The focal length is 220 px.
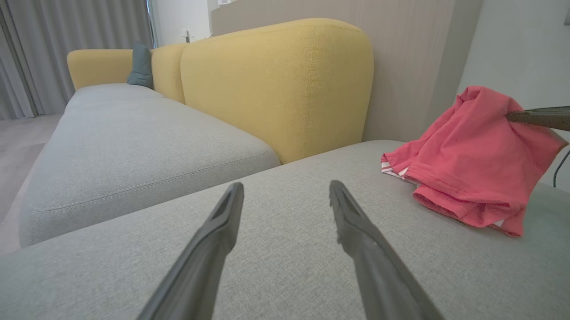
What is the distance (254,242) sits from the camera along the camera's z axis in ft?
0.750

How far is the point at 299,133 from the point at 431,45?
44.3 cm

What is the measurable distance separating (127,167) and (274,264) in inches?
16.33

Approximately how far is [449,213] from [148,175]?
20.69 inches

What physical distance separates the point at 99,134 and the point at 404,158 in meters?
0.769

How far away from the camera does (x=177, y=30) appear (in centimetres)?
207.9

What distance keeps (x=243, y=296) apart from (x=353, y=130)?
644 mm

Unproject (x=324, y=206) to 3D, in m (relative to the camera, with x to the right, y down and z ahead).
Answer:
(0.053, 0.049, 0.288)

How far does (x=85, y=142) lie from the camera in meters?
0.548

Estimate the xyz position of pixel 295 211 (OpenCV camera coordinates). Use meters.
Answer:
(0.013, 0.054, 0.277)

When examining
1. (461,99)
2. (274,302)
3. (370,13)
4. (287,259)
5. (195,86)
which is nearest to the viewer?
(274,302)

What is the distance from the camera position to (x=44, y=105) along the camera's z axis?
8.041 feet

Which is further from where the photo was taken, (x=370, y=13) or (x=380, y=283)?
(x=370, y=13)

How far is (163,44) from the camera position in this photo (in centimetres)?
253.5

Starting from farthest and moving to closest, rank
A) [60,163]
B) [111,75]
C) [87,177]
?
1. [111,75]
2. [60,163]
3. [87,177]

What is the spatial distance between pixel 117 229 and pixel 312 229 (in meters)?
0.232

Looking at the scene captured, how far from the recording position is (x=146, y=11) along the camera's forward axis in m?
2.769

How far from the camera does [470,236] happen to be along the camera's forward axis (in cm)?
24.8

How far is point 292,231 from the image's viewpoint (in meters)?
0.242

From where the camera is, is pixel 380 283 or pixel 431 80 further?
pixel 431 80

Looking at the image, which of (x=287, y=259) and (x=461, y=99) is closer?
(x=287, y=259)

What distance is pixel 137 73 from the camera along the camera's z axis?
1.944 meters

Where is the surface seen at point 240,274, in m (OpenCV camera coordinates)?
(-0.039, 0.094, 0.193)
